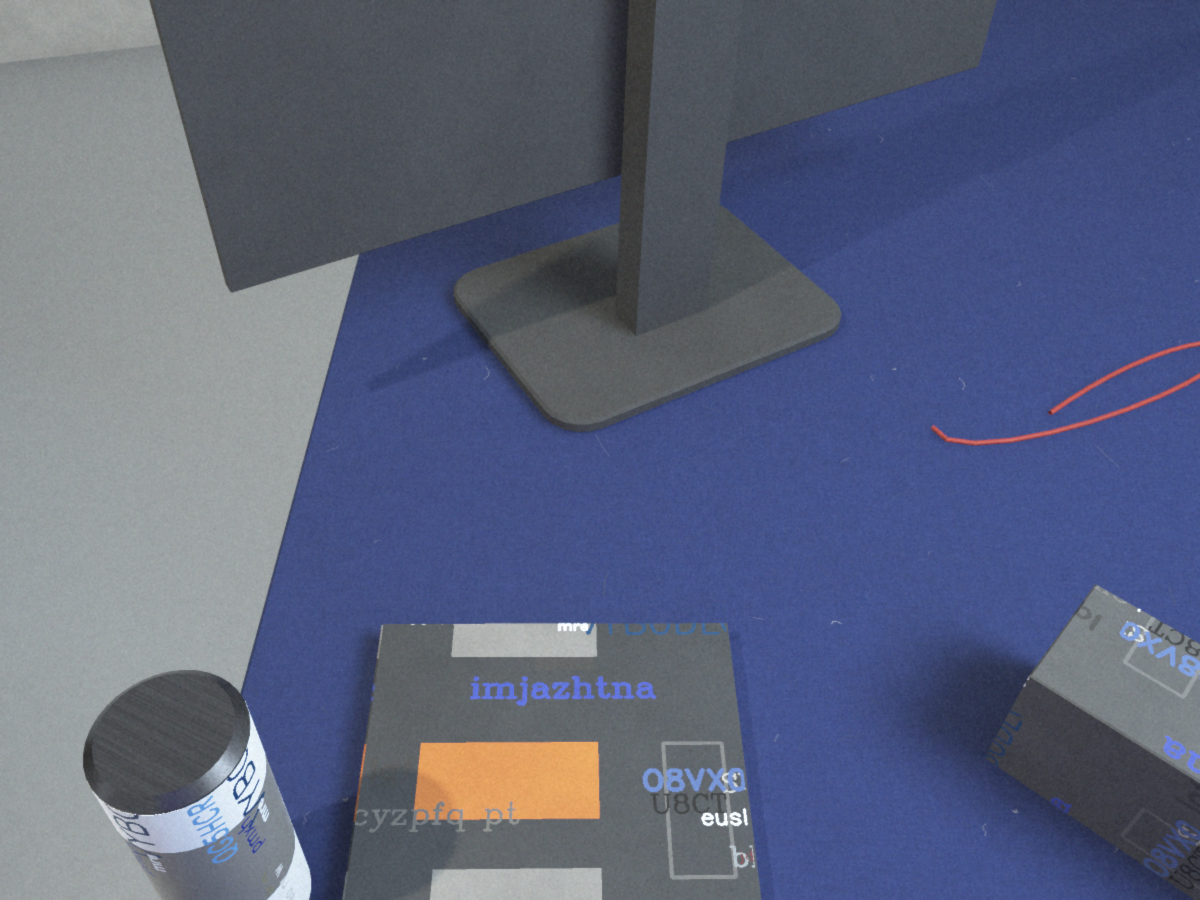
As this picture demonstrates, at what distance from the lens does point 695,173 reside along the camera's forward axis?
0.64 meters

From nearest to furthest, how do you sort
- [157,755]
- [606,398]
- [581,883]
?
1. [157,755]
2. [581,883]
3. [606,398]

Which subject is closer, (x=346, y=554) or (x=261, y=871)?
(x=261, y=871)

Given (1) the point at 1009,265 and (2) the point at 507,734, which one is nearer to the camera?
(2) the point at 507,734

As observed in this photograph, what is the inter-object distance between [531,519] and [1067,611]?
0.937 ft

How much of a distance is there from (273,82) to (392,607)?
0.26 metres

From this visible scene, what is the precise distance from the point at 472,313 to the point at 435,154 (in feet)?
0.52

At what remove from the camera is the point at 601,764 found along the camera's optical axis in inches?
19.30

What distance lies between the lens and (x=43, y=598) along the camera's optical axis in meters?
1.67

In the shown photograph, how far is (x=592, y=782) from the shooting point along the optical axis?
1.588ft

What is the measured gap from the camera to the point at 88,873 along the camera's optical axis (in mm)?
1377

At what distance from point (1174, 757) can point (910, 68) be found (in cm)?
46.6

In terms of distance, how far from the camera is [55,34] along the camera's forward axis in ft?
9.31

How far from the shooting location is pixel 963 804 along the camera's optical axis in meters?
0.49

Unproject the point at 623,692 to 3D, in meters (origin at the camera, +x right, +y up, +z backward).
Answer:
(0.011, -0.113, -0.516)

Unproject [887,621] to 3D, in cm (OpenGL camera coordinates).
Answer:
(14.7, -8.8, -56.5)

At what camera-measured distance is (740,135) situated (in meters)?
0.68

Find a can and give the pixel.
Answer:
[194,791]
